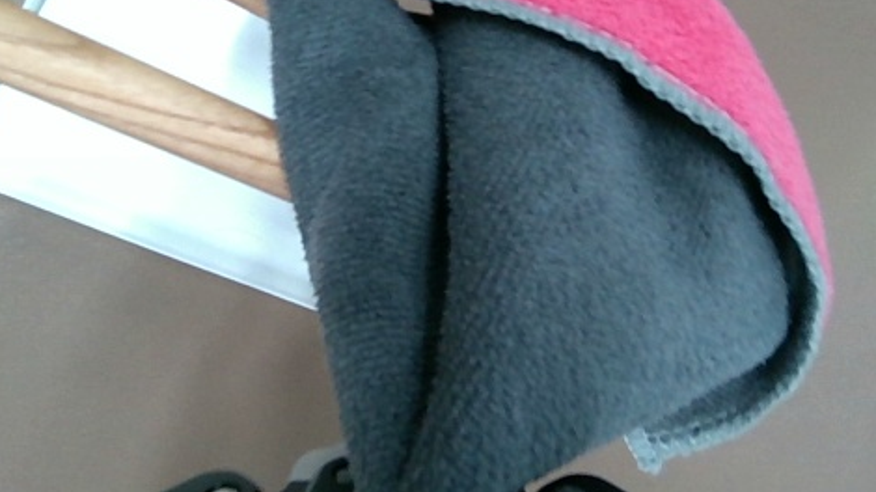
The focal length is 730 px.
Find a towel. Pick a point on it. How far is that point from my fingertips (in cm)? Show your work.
Where the fingertips would meet: pixel (419, 417), depth ≈ 16.4 cm
Towel: pixel (556, 205), depth ≈ 10.9 cm
Forward = object depth - fingertip depth = 10.9 - 16.4 = -5.5 cm
Right of the fingertips ≈ 2.4 cm
Down from the fingertips ≈ -5.3 cm
Straight-line distance = sqrt(forward^2 + right^2 + down^2) = sqrt((-5.5)^2 + 2.4^2 + (-5.3)^2) = 8.0 cm
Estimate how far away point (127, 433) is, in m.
0.247
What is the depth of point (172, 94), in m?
0.136
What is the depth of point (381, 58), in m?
0.125
